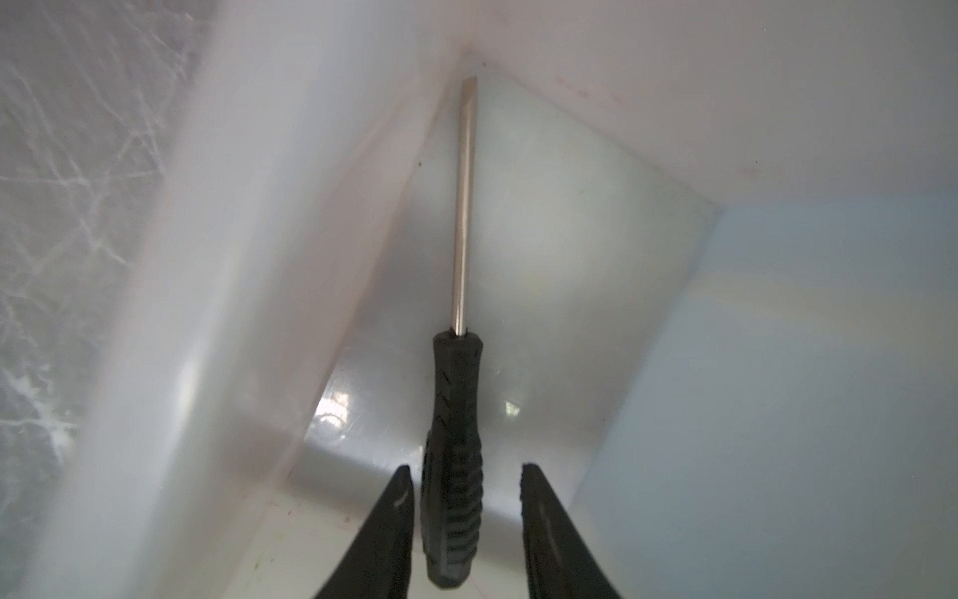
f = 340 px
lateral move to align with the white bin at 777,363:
right 78 mm
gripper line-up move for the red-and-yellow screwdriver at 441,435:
red-and-yellow screwdriver not visible
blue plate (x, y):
not in this picture
